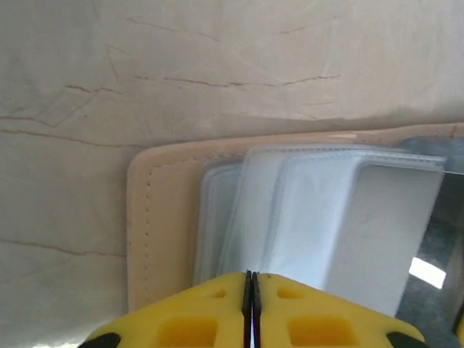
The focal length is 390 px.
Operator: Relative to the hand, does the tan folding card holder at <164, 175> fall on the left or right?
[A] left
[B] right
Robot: A
